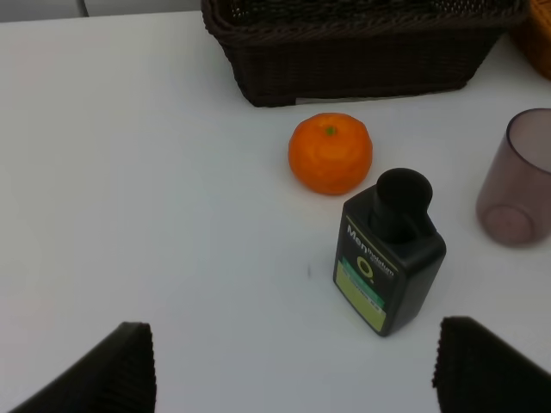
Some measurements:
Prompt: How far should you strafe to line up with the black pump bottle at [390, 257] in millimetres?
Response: 64 mm to the right

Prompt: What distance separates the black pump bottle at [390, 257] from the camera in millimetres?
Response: 316 mm

